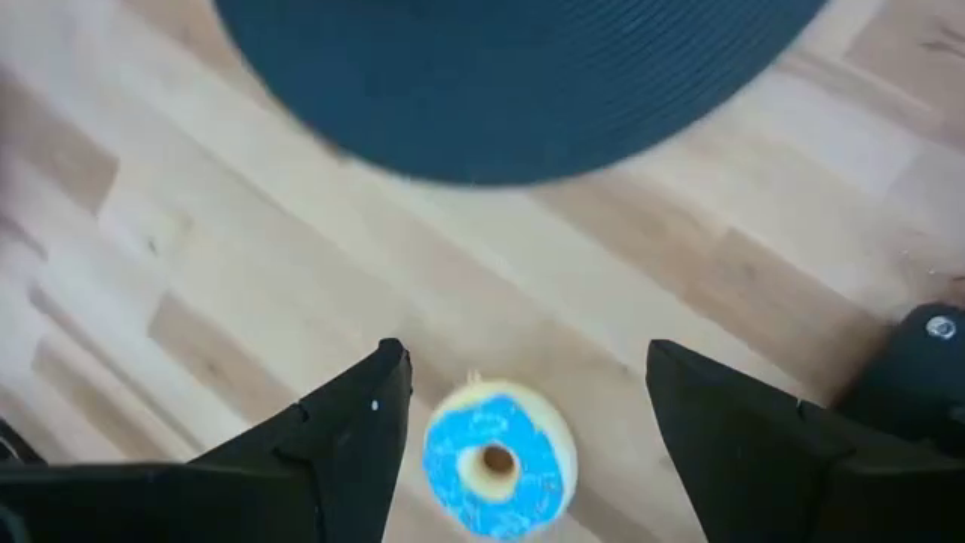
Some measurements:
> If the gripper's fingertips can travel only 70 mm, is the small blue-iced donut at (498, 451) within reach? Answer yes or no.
no
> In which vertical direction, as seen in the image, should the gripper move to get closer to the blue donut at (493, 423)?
down
